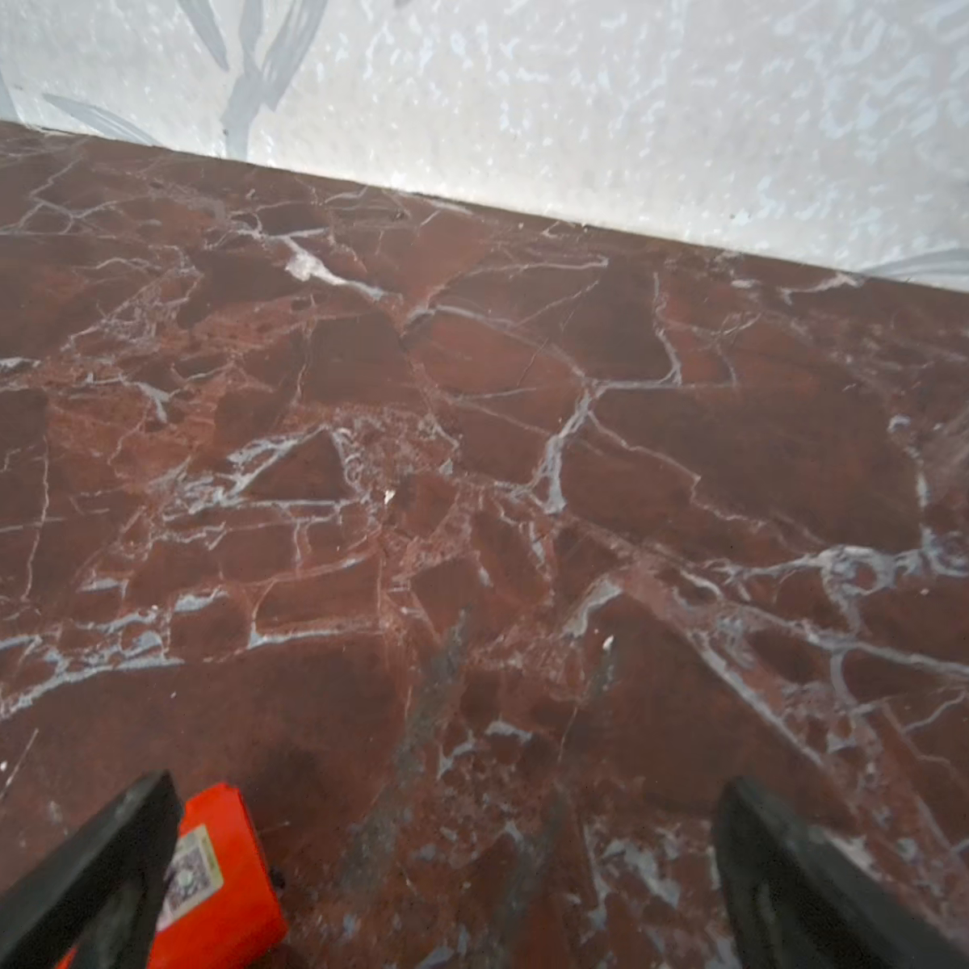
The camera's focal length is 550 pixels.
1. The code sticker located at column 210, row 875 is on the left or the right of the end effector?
Hmm, left.
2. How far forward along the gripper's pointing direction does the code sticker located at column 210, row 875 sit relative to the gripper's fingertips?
About 0.6 inches, forward only.
